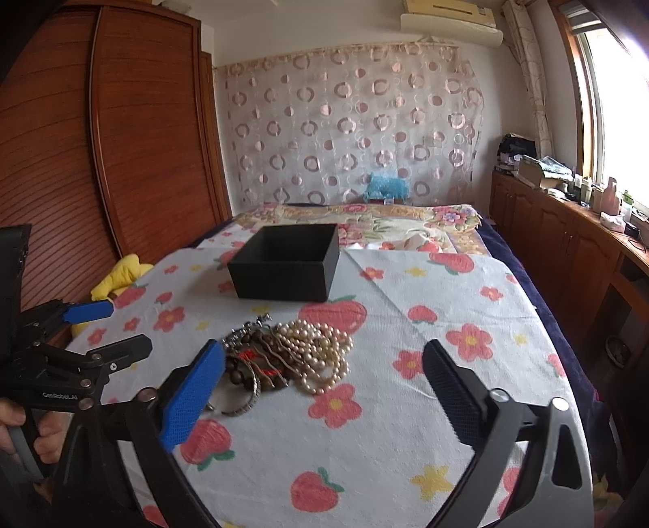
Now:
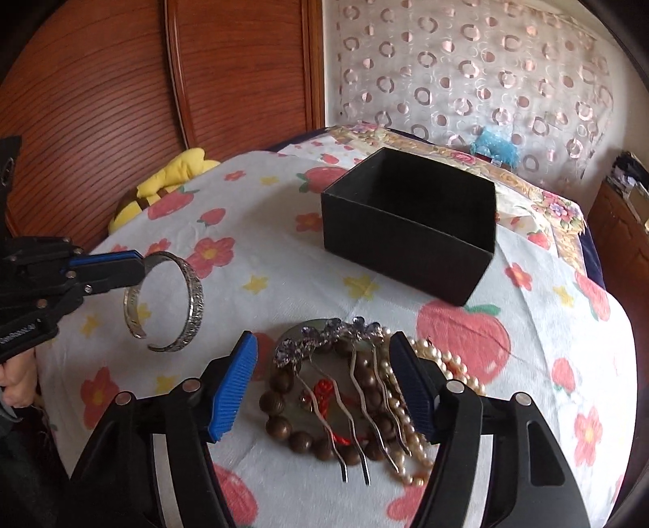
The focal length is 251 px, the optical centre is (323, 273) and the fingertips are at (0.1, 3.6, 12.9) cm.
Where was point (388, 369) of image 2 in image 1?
[283, 337]
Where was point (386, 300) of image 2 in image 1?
[279, 312]
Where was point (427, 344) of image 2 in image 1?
[302, 323]
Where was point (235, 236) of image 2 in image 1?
[183, 305]
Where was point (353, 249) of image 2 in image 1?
[253, 291]
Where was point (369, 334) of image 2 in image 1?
[266, 324]
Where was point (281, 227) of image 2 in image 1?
[210, 293]
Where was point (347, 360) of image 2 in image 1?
[259, 341]
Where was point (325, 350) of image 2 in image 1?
[247, 340]
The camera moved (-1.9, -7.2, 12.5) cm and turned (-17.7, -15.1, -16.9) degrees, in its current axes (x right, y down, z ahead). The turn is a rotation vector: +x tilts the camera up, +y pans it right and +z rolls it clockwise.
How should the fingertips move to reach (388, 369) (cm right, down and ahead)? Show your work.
Match in image 1: (283, 337)
Lens distortion: small
Corrected for the turn = (283, 337) rotated by (17.7, 15.1, 16.9) degrees = (344, 254)
Shift in y = 254 − 369 = -115 px
Pixels from centre = 254 − 273 = -19 px
Depth = (focal length × move down − pixels from centre × move ahead) / shift = (251 × (-7.2) − (-19) × 12.5) / (-115) = (-1807.2 − (-237.5)) / (-115) = -1569.7 / (-115) = 13.6 cm
Right of the camera ≈ 3.8 cm
Down from the camera ≈ 5.7 cm
From the fingertips = (right, down, depth) − fingertips = (3.8, 5.7, 13.6) − (0.1, 3.6, 12.9) = (3.7, 2.1, 0.7) cm
Would the fingertips close on that exact spot? no
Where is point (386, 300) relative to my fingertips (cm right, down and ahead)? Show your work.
Match in image 1: (279, 312)
Lens distortion: small
Corrected for the turn = (279, 312) rotated by (17.7, 15.1, 16.9) degrees = (347, 230)
Shift in y = 230 − 300 = -70 px
Pixels from centre = 230 − 273 = -43 px
Depth = (focal length × move down − pixels from centre × move ahead) / shift = (251 × (-7.2) − (-43) × 12.5) / (-70) = (-1807.2 − (-537.5)) / (-70) = -1269.7 / (-70) = 18.1 cm
Right of the camera ≈ 4.7 cm
Down from the camera ≈ 2.0 cm
From the fingertips = (right, down, depth) − fingertips = (4.7, 2.0, 18.1) − (0.1, 3.6, 12.9) = (4.6, -1.6, 5.2) cm
Would the fingertips close on that exact spot? no
